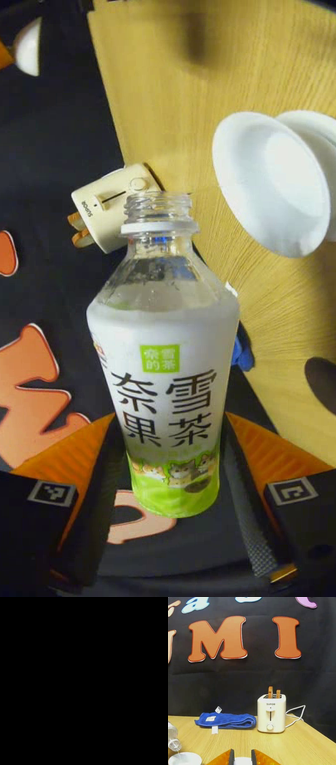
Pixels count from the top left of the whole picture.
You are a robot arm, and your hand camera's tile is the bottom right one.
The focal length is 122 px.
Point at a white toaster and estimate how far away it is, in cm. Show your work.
Pixel: (271, 712)
Edge pixels: (257, 712), (285, 713)
Size in the image = √((285 − 257)² + (713 − 712)²) = 28 px
Physical size ≈ 11.4 cm
Distance from the camera = focal length × physical size / size in the image = 122 × 11.4 / 28 = 49.7 cm
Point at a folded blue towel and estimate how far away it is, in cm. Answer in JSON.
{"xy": [226, 720], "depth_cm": 60.2}
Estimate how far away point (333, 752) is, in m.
0.26
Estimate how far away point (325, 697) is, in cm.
58.7
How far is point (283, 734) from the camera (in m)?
0.45
